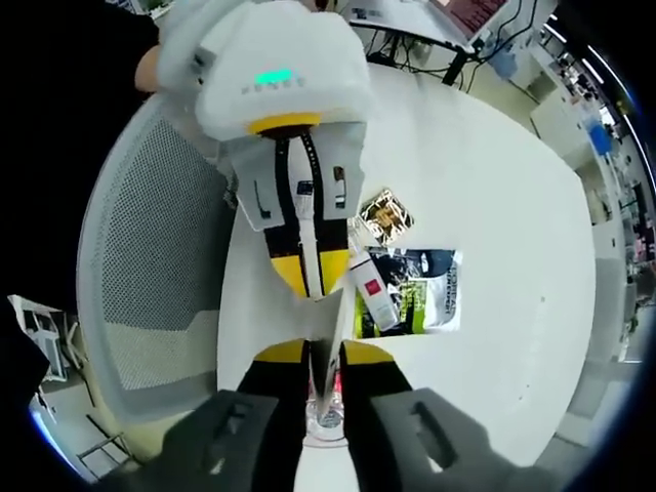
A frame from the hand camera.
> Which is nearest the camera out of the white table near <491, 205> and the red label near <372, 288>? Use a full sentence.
Between the white table near <491, 205> and the red label near <372, 288>, the lens is nearest to the red label.
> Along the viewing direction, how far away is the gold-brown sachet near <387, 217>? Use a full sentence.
Seen from the camera, the gold-brown sachet near <387, 217> lies at a depth of 27.8 centimetres.
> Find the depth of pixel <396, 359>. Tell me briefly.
From the lens, pixel <396, 359> is about 24.5 centimetres away.
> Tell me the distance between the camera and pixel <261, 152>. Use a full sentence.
In this image, the depth of pixel <261, 152> is roughly 11.2 centimetres.
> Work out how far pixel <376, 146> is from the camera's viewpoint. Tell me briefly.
The range from the camera to pixel <376, 146> is 30.1 centimetres.
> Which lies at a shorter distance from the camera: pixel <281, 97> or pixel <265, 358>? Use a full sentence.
In the comparison between pixel <281, 97> and pixel <265, 358>, the closer to the camera is pixel <281, 97>.
